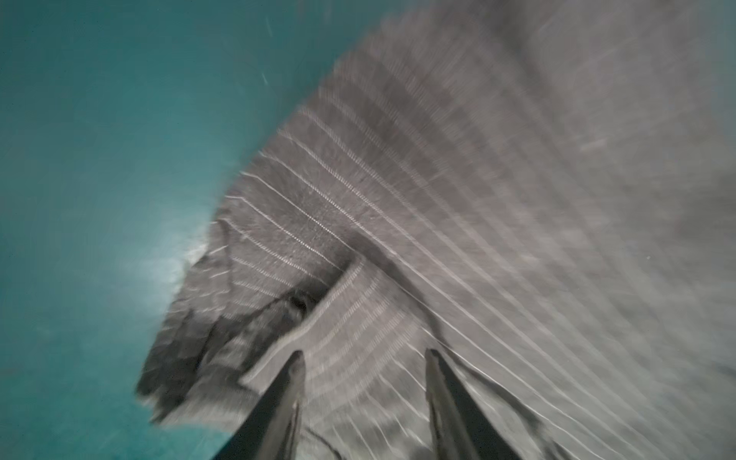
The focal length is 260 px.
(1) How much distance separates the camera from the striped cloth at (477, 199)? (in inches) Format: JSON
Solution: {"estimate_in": 5.4}
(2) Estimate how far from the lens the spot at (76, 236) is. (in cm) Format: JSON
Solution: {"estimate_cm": 11.8}
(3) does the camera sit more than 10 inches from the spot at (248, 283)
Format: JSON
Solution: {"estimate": false}
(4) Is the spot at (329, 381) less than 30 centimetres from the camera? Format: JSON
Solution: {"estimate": true}
